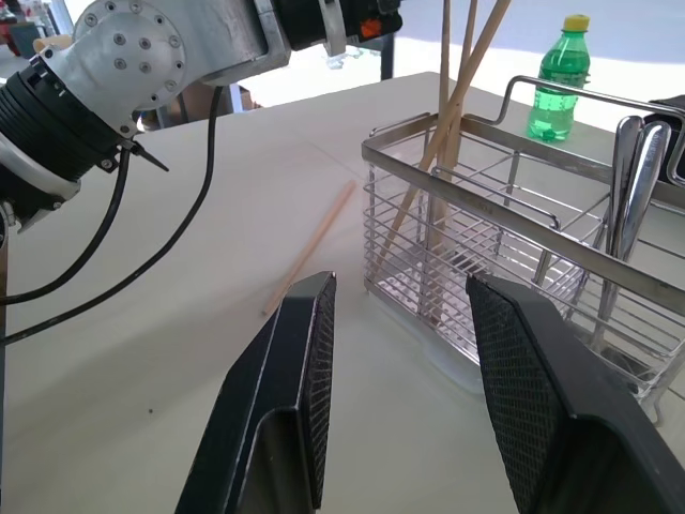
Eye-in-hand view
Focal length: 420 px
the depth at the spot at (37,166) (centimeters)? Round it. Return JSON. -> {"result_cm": 22}
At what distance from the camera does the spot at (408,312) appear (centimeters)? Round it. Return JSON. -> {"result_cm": 35}
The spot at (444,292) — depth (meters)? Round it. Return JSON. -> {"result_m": 0.33}
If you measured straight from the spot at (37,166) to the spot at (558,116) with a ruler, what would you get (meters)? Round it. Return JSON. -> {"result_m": 0.66}
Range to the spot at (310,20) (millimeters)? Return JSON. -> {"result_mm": 230}
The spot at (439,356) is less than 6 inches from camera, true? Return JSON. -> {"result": false}
